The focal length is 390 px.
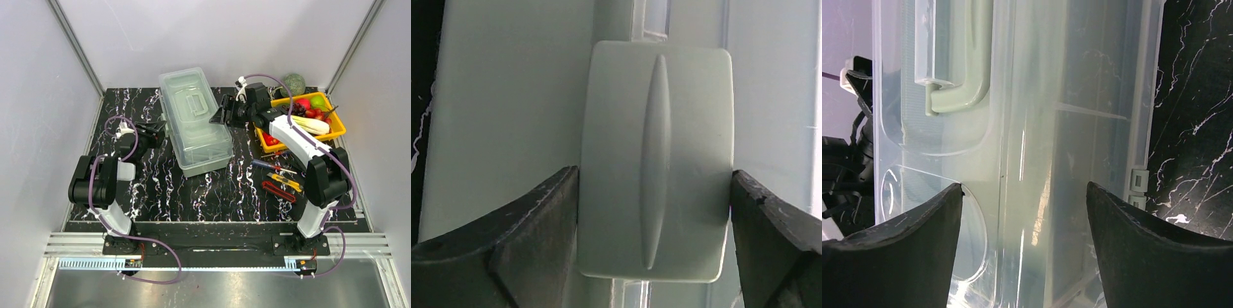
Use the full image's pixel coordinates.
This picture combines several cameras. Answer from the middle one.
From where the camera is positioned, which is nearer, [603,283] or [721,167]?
[721,167]

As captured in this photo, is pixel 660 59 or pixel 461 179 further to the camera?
pixel 461 179

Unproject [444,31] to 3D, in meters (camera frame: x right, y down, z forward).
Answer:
(-0.083, -0.060, 0.192)

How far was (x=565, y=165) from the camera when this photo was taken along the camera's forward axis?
0.180 metres

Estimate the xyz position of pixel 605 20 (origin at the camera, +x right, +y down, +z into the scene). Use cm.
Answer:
(-0.5, -6.3, 17.8)

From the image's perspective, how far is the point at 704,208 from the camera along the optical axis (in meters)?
0.139

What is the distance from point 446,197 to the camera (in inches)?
7.49

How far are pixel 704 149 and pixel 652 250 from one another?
0.041m

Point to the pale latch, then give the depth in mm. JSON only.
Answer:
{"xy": [656, 160], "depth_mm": 139}

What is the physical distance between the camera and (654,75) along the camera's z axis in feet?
0.473

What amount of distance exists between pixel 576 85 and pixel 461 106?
0.056 m

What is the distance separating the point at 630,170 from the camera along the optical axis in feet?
0.462

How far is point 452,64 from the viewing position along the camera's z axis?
0.623ft

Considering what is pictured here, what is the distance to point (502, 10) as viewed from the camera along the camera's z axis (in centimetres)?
18.6

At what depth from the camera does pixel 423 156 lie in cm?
21.4

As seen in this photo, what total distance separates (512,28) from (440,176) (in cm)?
7.8

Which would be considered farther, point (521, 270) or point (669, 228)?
point (669, 228)
